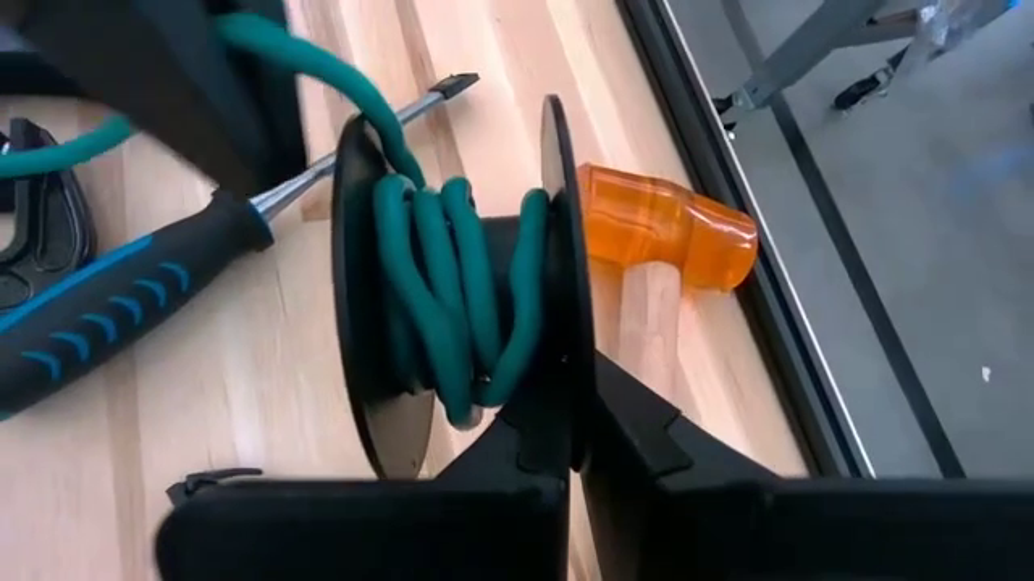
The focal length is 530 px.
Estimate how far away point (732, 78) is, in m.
1.509
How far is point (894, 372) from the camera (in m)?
1.339
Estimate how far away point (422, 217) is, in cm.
10.0
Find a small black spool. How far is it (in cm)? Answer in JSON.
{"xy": [393, 402], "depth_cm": 9.7}
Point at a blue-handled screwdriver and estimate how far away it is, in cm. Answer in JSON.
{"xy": [84, 320], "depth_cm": 18.9}
